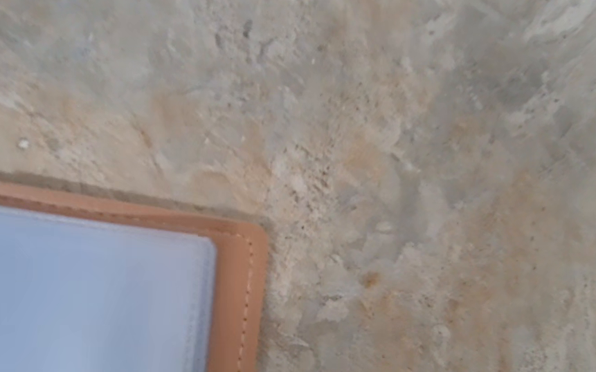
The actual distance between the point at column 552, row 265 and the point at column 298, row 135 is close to 3in.
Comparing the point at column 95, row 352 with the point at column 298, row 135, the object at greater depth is the point at column 298, row 135.
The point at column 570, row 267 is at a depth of 5in.
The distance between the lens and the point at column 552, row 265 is 5in.
